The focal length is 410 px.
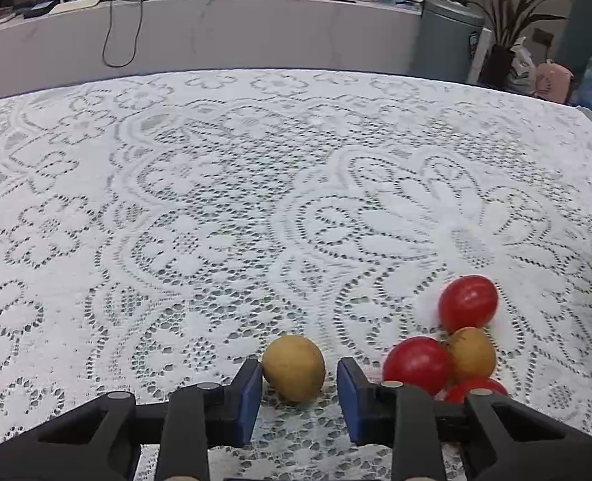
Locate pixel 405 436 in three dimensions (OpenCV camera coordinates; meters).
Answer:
(0.022, 0.040, 0.075)

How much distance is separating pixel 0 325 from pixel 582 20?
2861 millimetres

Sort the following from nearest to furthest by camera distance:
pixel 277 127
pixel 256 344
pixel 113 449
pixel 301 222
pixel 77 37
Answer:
pixel 113 449 < pixel 256 344 < pixel 301 222 < pixel 277 127 < pixel 77 37

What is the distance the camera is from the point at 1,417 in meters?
0.136

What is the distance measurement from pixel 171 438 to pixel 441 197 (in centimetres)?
26.4

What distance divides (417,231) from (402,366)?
117 millimetres

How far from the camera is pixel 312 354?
0.159 m

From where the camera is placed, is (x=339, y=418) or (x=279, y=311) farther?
(x=279, y=311)

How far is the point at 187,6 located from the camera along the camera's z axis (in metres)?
1.302

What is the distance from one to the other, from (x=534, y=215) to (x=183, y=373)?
285 millimetres

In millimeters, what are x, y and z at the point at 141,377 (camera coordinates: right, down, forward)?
(-69, 60, 165)

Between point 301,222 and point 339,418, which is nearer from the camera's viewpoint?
point 339,418

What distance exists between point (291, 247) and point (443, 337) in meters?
0.098

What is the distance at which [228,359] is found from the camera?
0.177m

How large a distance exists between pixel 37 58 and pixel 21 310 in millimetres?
1570

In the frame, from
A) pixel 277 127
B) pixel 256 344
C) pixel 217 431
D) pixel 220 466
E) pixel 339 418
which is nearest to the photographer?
pixel 217 431

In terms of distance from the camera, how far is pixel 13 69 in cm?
123.7

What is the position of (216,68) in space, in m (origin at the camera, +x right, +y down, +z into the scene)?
(-0.314, -0.682, 1.497)

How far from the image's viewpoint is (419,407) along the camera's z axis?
0.286 feet

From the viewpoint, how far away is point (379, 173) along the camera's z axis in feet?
0.990

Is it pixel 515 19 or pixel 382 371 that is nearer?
pixel 382 371

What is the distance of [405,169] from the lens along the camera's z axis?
31.1 centimetres

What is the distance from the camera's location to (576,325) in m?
0.211
